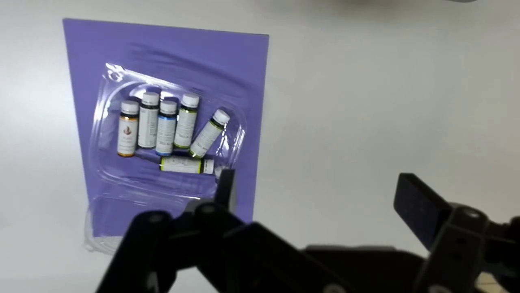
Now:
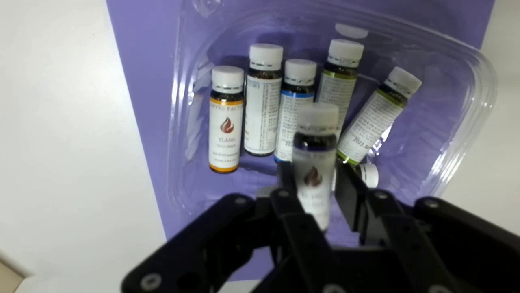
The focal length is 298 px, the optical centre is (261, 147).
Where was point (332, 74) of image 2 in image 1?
[183, 109]
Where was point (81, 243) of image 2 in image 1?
[27, 201]
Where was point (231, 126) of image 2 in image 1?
[130, 131]
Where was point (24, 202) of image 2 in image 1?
out of view
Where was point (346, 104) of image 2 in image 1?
[191, 125]
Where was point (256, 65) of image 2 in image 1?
[144, 102]
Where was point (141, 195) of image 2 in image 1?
[73, 170]
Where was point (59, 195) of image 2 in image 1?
[20, 166]
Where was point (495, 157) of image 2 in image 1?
[284, 162]
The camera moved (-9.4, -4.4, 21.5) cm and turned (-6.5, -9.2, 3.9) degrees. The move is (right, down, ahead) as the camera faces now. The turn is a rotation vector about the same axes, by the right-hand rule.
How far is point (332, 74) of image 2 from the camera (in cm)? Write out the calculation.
Same point in image 1: (183, 109)
Lens distortion: small
With the camera's turn undone = (183, 109) rotated by (6.5, 9.2, -3.9) degrees = (228, 79)
Parallax in x = 228 − 332 = -104 px
Pixels from centre = 228 − 261 = -33 px
Depth = (focal length × move right − pixels from centre × move ahead) ÷ parallax = (298 × (-9.4) − (-33) × 21.5) ÷ (-104) = (-2801.2 − (-709.5)) ÷ (-104) = -2091.7 ÷ (-104) = 20.1 cm
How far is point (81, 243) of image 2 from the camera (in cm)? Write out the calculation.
Same point in image 1: (27, 201)
Lens distortion: small
With the camera's turn undone = (27, 201) rotated by (6.5, 9.2, -3.9) degrees = (102, 175)
Parallax in y = 175 − 243 = -68 px
Pixels from centre = 175 − 147 = 28 px
Depth = (focal length × move down − pixels from centre × move ahead) ÷ parallax = (298 × (-4.4) − 28 × 21.5) ÷ (-68) = (-1311.2 − 602) ÷ (-68) = -1913.2 ÷ (-68) = 28.1 cm
